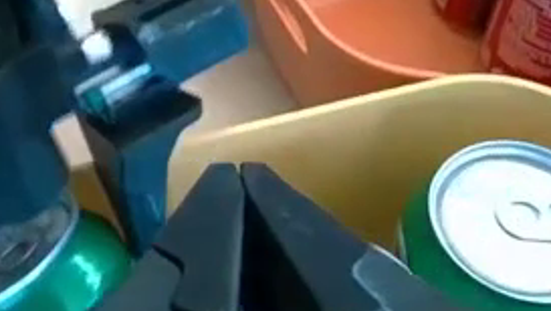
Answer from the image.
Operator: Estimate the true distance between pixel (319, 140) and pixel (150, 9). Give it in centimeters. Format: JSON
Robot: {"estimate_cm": 9.3}
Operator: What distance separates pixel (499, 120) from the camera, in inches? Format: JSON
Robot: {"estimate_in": 10.1}
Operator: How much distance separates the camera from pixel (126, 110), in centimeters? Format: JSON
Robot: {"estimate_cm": 18.2}
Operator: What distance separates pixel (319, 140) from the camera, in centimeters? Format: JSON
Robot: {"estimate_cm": 24.5}
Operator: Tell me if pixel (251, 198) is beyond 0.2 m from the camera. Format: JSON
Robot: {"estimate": false}
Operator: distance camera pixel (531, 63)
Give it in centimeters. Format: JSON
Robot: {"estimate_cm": 33.5}
